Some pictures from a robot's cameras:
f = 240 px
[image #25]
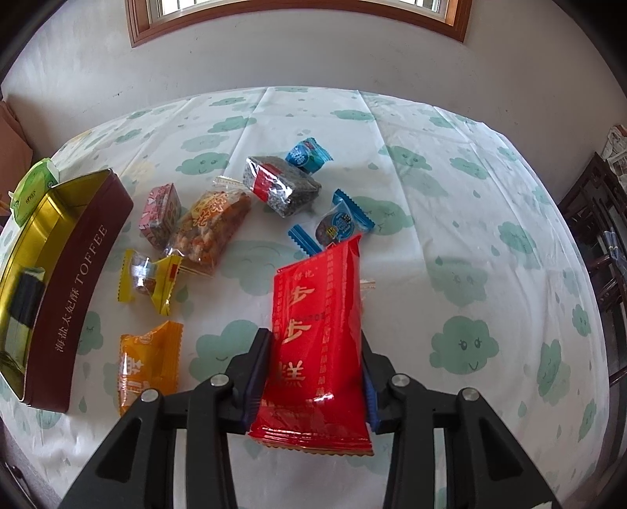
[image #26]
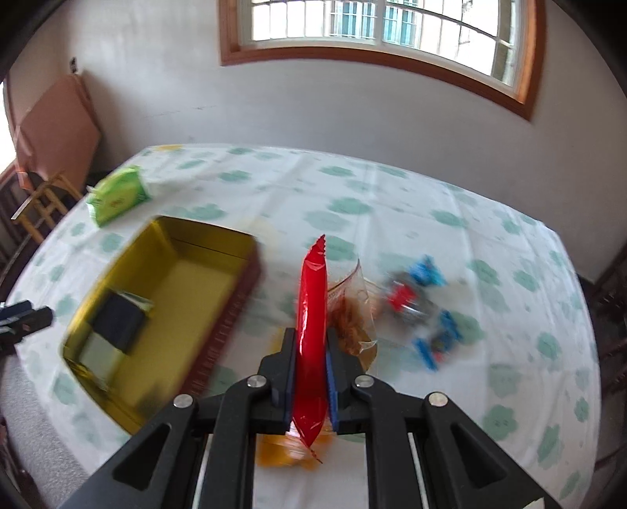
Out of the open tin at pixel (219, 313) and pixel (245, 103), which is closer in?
open tin at pixel (219, 313)
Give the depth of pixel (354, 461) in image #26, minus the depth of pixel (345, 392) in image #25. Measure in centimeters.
8.0
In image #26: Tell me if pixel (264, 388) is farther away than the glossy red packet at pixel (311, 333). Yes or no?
No
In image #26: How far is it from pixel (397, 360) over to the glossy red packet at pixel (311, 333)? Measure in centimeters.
15.8
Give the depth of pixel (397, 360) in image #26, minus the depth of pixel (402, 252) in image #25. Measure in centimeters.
4.0
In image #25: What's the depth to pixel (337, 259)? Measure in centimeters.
10.9
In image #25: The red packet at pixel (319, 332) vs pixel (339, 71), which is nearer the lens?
red packet at pixel (319, 332)
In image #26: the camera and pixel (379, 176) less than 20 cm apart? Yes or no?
No
